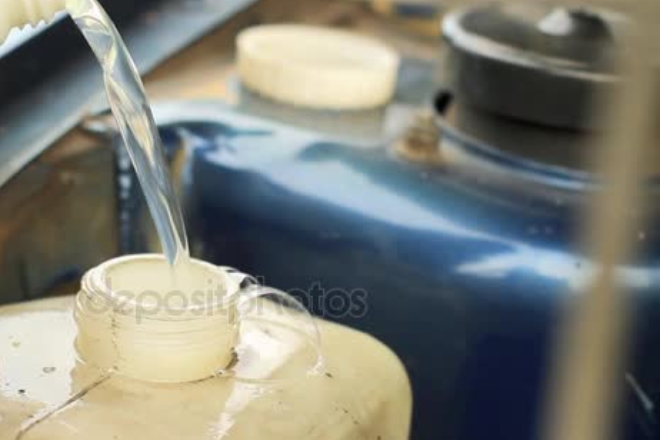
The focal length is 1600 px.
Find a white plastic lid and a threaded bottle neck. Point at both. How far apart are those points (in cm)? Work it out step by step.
White plastic lid: pixel (316, 66), depth ≈ 62.8 cm
Threaded bottle neck: pixel (157, 319), depth ≈ 42.4 cm
Gap in the image plane ≈ 10.1 cm
Depth gap = 62.8 - 42.4 = 20.4 cm
Distance = √(gap in the image plane² + depth gap²) = √(10.1² + 20.4²) = 22.8 cm
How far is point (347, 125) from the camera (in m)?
0.61
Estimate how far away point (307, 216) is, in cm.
54.0
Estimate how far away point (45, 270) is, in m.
0.55
